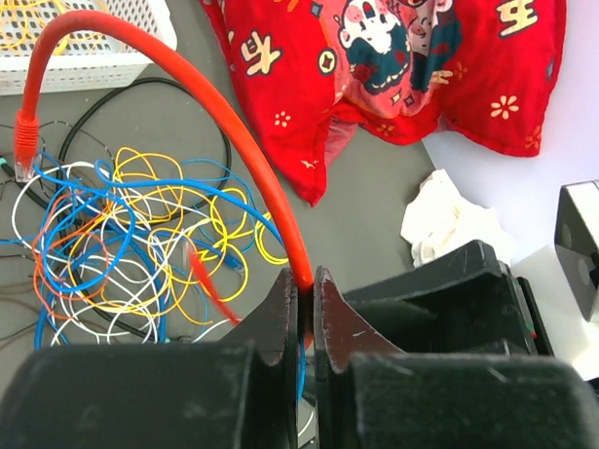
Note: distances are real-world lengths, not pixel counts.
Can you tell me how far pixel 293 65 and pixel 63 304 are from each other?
0.411 metres

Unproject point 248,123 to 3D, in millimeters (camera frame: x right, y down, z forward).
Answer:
(-78, -155, 587)

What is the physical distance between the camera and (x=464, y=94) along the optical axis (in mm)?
660

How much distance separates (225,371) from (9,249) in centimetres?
46.6

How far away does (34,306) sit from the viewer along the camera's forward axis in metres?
0.389

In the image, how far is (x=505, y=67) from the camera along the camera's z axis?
592mm

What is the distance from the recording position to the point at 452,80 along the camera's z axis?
65.9cm

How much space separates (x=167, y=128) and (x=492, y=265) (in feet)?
1.544

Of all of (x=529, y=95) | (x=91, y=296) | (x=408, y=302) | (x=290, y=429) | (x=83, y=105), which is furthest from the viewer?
(x=529, y=95)

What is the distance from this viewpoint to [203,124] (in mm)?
555

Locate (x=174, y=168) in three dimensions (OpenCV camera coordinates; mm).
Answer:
(-167, -75, 512)

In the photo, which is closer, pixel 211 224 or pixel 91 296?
pixel 91 296

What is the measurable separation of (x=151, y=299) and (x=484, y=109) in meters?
0.603

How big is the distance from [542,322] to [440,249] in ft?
1.592

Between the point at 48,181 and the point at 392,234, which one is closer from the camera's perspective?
the point at 48,181

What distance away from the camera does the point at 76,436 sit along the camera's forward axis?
0.098ft

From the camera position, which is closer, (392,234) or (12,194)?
(12,194)

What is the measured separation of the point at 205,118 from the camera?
0.561 meters

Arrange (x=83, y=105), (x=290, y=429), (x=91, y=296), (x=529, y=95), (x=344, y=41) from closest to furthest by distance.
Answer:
(x=290, y=429) → (x=91, y=296) → (x=83, y=105) → (x=344, y=41) → (x=529, y=95)

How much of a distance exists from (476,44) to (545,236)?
0.374 m

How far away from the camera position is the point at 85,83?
1.519 ft

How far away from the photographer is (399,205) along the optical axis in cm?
69.8

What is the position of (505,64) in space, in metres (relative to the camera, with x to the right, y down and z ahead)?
(0.323, -0.251, 0.590)
